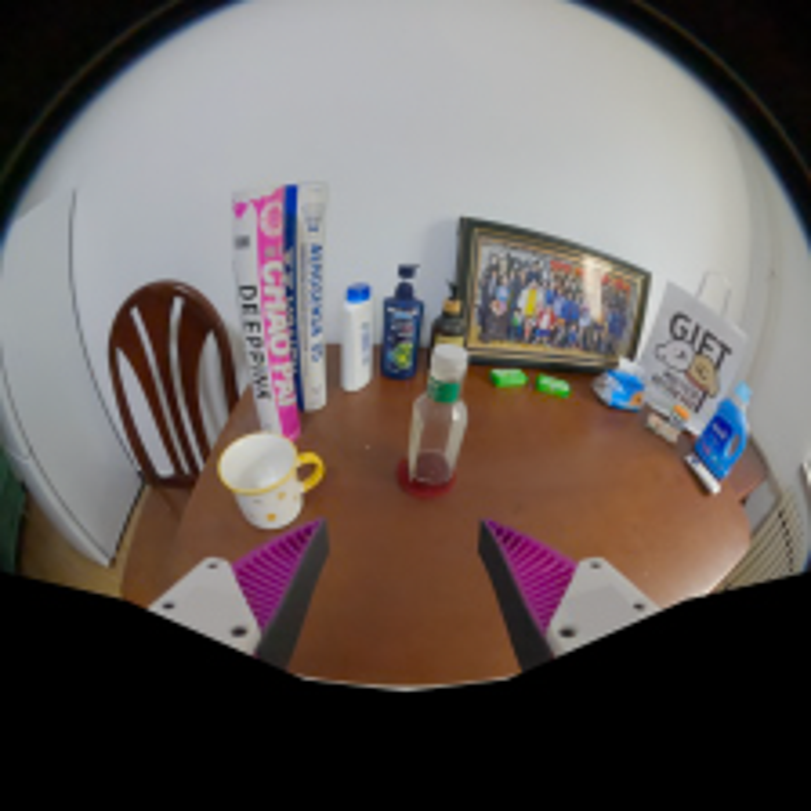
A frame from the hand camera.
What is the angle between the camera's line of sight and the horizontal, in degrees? 36 deg.
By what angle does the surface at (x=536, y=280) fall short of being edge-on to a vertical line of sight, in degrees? 10 deg.
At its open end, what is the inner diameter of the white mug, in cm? 8.9 cm.
